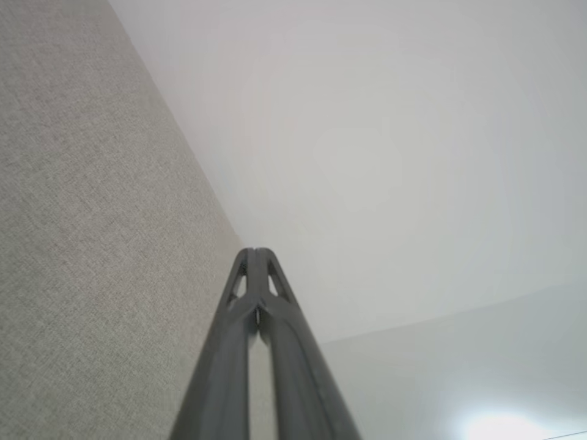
- Checking: how far is point (159,34) from my camera right now? Measure in inches. Return JSON.
- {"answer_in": 18.9}
- Checking: how far is point (214,133) from my camera right now? Measure in inches. Return JSON.
- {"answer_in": 22.9}
- Checking: how far is point (85,308) from my camera right now? Measure in inches. Return JSON.
- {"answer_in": 6.6}
- Checking: how far is point (313,32) from my camera right now? Measure in inches. Return JSON.
- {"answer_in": 19.1}
- Checking: how far is point (153,101) from my camera right now? Measure in inches. Return JSON.
- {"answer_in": 12.3}
- Checking: how far is point (21,317) from my camera right now? Measure in inches. Return JSON.
- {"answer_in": 5.4}
- From the camera's point of view, is point (375,106) more than 10 in away? Return JSON.
- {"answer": true}
